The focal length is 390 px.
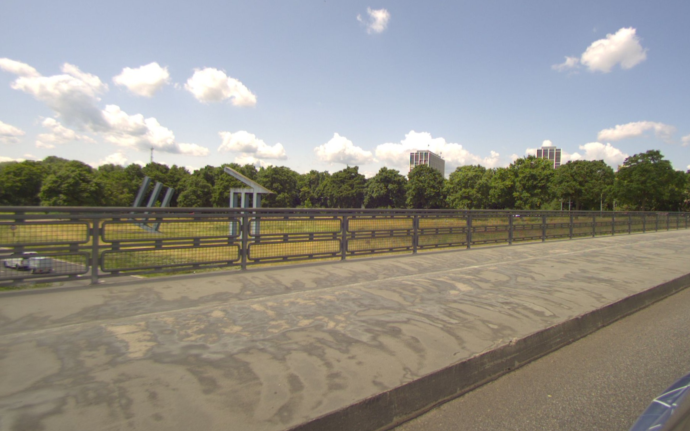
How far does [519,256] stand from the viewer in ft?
31.4

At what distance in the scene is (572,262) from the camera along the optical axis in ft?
28.7

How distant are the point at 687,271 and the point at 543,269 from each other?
123 inches

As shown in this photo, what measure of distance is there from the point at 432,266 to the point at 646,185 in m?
63.2

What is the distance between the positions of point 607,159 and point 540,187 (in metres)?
11.4

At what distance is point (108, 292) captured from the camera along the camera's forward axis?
108 ft

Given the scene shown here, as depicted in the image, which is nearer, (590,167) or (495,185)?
(590,167)

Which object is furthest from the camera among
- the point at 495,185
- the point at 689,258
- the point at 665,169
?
the point at 495,185

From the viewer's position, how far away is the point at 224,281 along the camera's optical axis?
124ft

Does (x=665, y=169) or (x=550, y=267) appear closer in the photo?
(x=550, y=267)

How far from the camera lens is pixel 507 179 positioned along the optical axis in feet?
258

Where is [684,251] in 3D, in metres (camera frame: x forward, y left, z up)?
(11.62, -10.10, -1.02)

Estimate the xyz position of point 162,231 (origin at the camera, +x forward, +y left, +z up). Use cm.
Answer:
(604, 277, -24)

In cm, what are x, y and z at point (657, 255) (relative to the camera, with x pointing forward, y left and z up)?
(1044, -836, -104)

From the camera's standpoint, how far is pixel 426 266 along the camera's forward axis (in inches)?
300

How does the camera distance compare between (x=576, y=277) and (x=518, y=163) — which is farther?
(x=518, y=163)

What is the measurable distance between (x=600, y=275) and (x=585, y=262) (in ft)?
5.47

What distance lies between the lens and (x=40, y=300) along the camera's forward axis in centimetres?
2245

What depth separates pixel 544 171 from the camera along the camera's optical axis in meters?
74.2

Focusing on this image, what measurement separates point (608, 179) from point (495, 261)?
231 ft

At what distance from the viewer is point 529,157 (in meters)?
77.2

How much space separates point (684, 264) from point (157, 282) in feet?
128

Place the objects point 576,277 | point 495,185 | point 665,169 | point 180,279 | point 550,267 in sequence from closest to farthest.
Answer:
point 576,277
point 550,267
point 180,279
point 665,169
point 495,185
